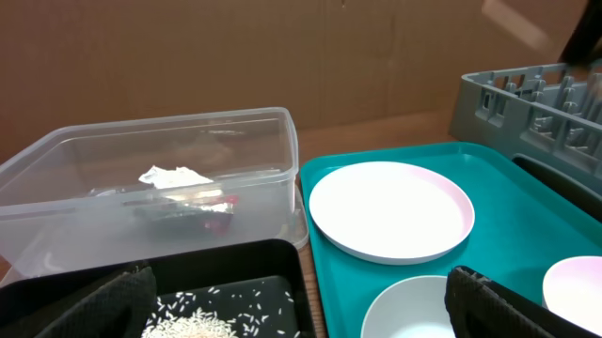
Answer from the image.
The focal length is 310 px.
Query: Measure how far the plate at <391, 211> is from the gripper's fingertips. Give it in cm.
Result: Approx. 29.8 centimetres.
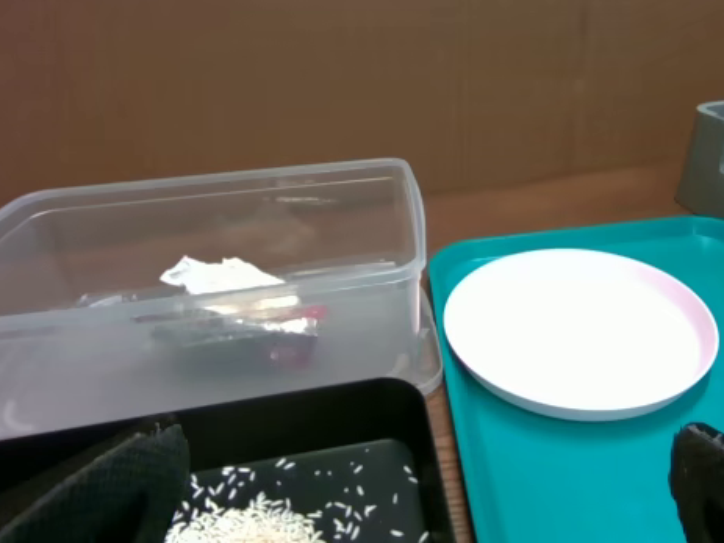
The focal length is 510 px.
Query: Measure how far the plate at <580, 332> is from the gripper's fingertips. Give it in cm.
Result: Approx. 29.8 centimetres.
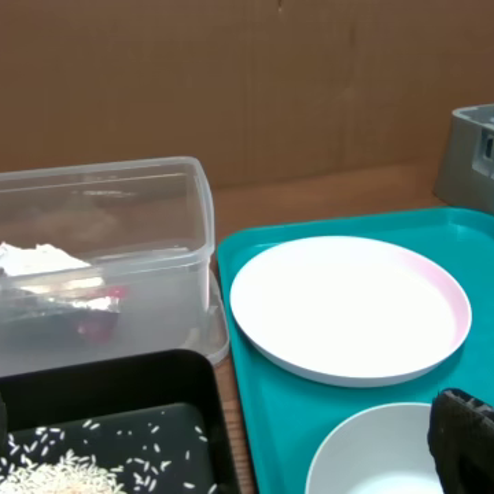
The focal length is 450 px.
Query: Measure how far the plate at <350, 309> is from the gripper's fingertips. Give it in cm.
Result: Approx. 29.8 centimetres.
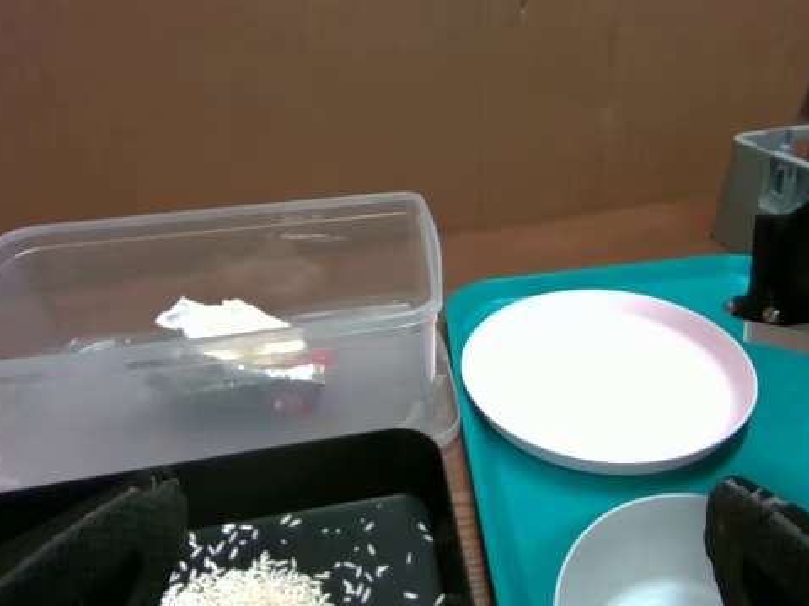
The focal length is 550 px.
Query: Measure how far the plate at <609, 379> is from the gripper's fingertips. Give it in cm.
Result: Approx. 29.8 centimetres.
